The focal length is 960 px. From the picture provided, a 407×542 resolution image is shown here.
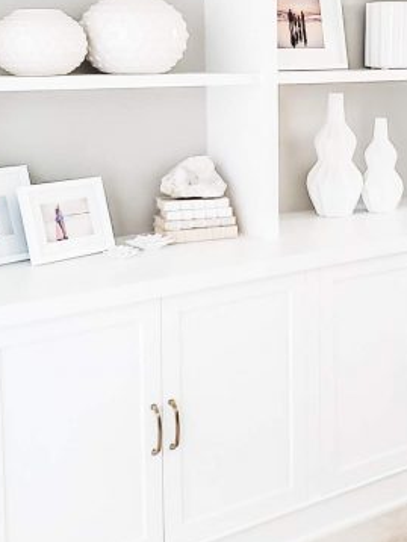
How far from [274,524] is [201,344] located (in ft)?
2.00

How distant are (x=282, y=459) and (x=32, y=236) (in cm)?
93

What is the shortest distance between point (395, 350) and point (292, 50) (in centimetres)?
100

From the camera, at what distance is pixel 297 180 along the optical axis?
3283mm

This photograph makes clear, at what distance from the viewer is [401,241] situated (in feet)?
9.45

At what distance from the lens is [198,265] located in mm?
2579

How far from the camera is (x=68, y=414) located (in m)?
2.38

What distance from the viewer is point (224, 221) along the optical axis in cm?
290

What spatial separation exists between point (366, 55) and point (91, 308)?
4.83 ft

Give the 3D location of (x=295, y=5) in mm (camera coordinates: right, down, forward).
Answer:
(298, -866, 3069)

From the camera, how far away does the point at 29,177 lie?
275 cm

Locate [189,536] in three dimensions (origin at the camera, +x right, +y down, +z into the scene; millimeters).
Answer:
(-30, 684, 2635)

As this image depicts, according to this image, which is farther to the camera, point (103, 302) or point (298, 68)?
point (298, 68)

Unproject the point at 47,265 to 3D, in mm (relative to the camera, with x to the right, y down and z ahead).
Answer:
(-408, -18, 2609)

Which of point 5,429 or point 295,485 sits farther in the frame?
point 295,485

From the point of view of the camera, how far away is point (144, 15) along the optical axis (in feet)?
8.45

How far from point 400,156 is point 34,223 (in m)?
1.51

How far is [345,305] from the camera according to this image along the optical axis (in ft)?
9.23

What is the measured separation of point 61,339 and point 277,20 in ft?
4.21

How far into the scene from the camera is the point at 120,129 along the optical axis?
9.48ft

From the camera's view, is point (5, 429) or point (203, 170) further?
point (203, 170)
